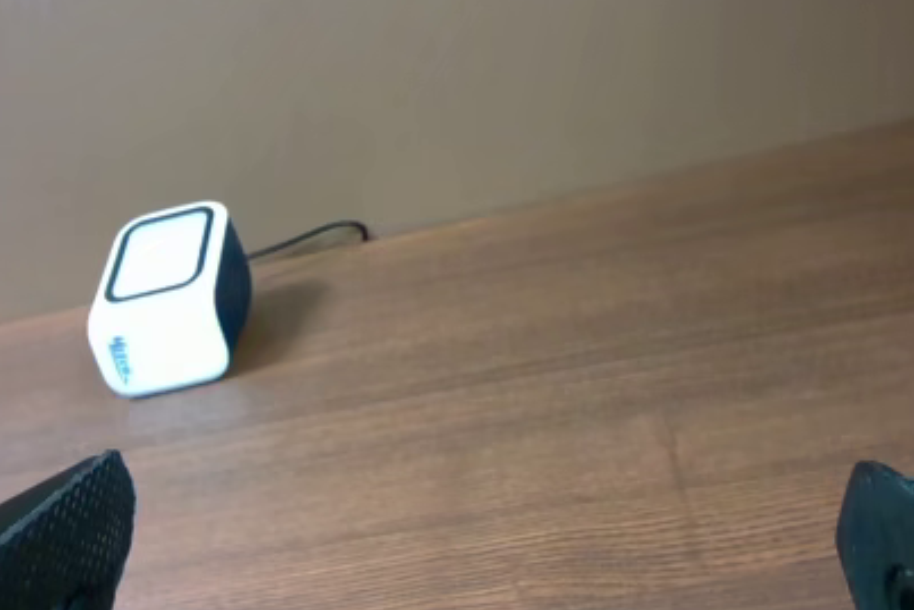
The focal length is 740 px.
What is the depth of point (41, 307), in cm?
66.7
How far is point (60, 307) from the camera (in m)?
0.667
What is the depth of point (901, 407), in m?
0.337
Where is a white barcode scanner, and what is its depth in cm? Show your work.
Location: (171, 298)
Edge pixels: (90, 319), (251, 279)
Apparent size = √((251 - 90)² + (319 - 279)²) = 166 px
Physical size ≈ 11.0 cm
Distance = focal length · physical size / apparent size = 740 · 11.0 / 166 = 49.0 cm
